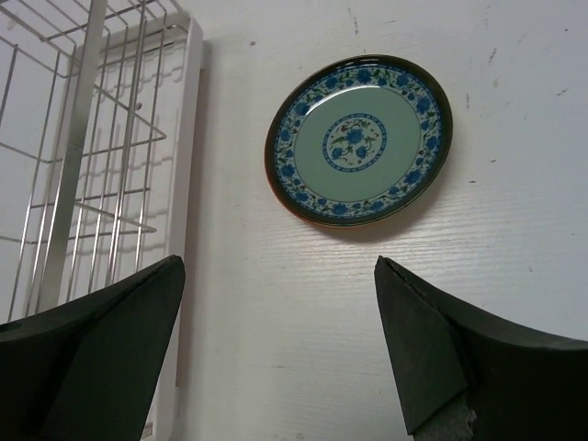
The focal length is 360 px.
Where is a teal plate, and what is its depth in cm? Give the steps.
Location: (358, 142)
Edge pixels: (276, 195), (440, 86)
Size in the image = sqrt((440 - 276)**2 + (195 - 86)**2) = 197 px
Real size ~ 15.1 cm
Depth = focal length * real size / size in the image = 360 * 15.1 / 197 = 27.6 cm
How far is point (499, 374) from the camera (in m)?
0.061
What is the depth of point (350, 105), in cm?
30.9
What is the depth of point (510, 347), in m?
0.059
